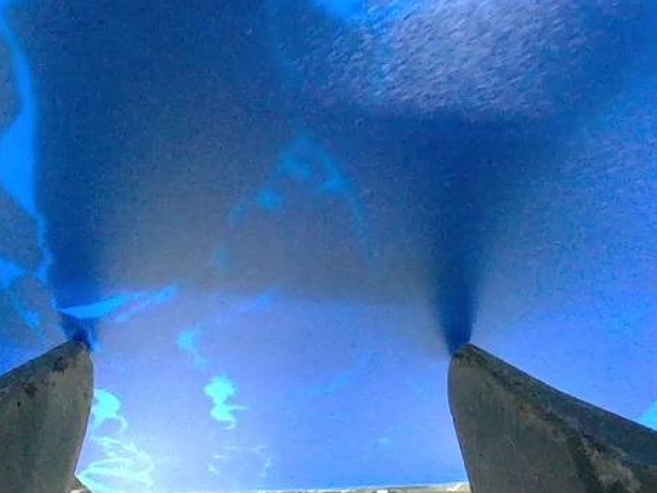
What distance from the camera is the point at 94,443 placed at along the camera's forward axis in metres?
0.19

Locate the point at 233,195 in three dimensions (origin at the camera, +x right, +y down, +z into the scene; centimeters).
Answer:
(-1.7, -0.9, 10.6)

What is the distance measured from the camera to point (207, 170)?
0.333 ft

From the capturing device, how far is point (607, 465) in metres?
0.08

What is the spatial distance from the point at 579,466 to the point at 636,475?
13 mm

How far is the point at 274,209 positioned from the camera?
0.11m

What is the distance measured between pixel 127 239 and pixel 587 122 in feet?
0.27

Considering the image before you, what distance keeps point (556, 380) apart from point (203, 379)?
9.5 centimetres

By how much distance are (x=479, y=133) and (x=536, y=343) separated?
0.237 feet

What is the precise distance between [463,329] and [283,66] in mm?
82

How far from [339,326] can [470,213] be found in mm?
43

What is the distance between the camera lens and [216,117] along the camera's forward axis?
94 millimetres

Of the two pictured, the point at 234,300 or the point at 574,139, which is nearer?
the point at 574,139

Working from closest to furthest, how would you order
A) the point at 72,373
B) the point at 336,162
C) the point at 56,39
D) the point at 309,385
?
the point at 56,39
the point at 336,162
the point at 72,373
the point at 309,385

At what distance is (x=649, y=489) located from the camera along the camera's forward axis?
7.2 cm

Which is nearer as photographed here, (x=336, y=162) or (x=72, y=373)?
(x=336, y=162)

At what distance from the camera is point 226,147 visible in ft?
0.32

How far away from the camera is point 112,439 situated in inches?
7.32

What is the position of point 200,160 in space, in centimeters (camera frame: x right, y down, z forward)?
(-2.1, -1.4, 10.0)

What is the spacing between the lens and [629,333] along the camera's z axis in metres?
0.15

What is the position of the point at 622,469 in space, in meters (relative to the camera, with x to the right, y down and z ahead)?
(0.036, 0.028, 0.078)

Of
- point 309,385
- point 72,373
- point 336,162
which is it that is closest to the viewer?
point 336,162

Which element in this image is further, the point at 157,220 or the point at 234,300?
the point at 234,300
